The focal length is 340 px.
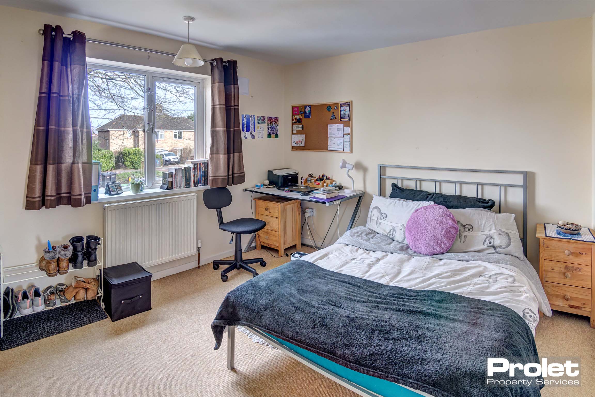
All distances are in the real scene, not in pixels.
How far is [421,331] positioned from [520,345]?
17.5 inches

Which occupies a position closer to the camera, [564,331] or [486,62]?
[564,331]

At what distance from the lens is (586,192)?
2.79m

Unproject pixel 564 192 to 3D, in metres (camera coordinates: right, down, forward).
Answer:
(2.22, -0.05, 2.86)

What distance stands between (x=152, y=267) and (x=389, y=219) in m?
2.39

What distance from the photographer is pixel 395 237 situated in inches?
120

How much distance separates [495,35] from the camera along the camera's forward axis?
9.93ft

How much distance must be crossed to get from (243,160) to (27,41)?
7.27ft

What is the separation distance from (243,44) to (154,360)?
2.98 metres

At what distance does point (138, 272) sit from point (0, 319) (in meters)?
0.90

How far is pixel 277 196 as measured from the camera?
13.3 ft

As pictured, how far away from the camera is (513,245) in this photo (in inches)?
103

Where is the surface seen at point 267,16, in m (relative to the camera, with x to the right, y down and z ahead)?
(-0.24, -1.45, 2.74)

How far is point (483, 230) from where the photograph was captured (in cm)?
272

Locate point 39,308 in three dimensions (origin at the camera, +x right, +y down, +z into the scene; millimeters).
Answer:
(-2039, 871, 2713)

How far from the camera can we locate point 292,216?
13.9 ft

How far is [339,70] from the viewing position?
13.2ft

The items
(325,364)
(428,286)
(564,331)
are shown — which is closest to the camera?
(325,364)

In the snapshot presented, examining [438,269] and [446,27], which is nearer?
[438,269]

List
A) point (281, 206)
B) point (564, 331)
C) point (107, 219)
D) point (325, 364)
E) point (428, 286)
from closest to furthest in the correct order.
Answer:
point (325, 364) → point (428, 286) → point (564, 331) → point (107, 219) → point (281, 206)

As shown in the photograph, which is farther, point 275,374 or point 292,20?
point 292,20

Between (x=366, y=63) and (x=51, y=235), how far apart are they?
344 centimetres

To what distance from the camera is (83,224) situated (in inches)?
117
